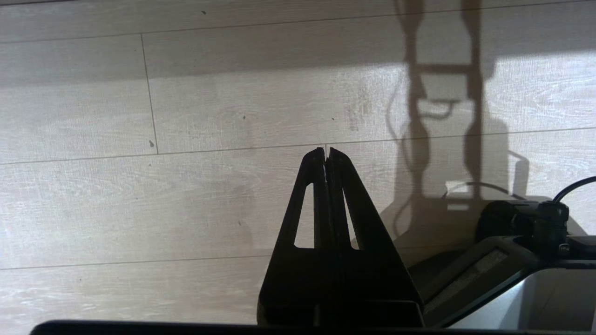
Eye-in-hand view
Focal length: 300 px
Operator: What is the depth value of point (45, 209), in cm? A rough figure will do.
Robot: about 54 centimetres
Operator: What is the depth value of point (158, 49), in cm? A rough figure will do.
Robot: about 48 centimetres
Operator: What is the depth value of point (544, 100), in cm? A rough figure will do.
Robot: about 49 centimetres
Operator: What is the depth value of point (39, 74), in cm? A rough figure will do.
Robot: about 49 centimetres
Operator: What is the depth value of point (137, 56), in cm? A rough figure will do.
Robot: about 49 centimetres
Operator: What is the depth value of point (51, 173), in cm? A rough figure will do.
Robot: about 53 centimetres
